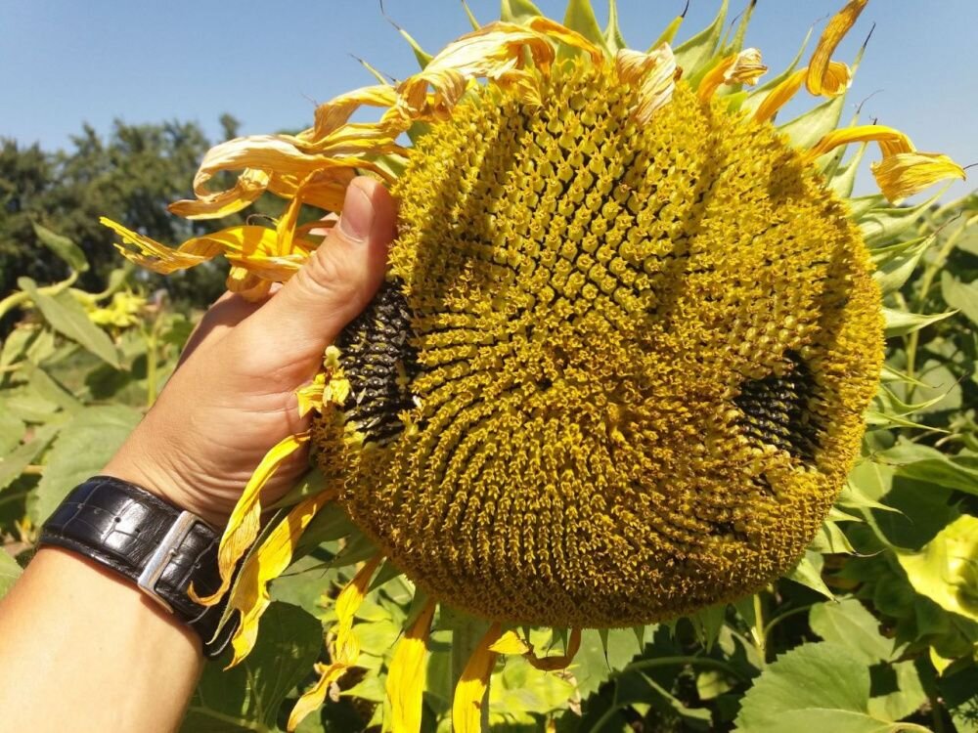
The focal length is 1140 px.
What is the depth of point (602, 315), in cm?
29.0
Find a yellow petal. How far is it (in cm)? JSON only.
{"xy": [267, 572], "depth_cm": 32.8}
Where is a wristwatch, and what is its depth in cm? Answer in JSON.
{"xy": [146, 548], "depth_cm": 34.3}
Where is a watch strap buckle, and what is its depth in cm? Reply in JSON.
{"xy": [165, 556], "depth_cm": 34.4}
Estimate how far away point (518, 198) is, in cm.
29.2
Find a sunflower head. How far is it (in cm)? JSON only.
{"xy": [602, 358], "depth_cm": 29.0}
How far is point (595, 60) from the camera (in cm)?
30.2
